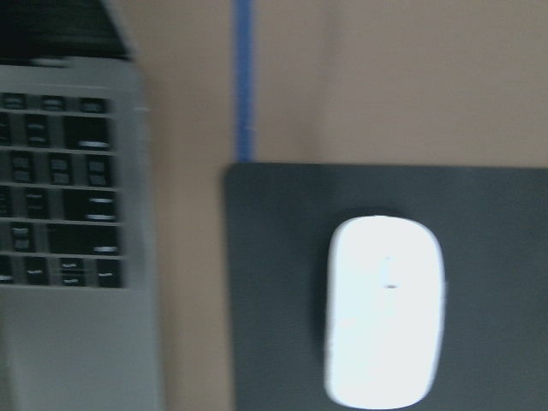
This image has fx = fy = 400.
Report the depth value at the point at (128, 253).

23.6 centimeters

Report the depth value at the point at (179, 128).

23.0 centimeters

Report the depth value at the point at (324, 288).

25.3 centimeters

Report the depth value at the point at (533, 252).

25.1 centimeters

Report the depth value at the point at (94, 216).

22.9 centimeters

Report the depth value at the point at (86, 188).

22.5 centimeters

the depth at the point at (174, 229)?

24.2 centimeters

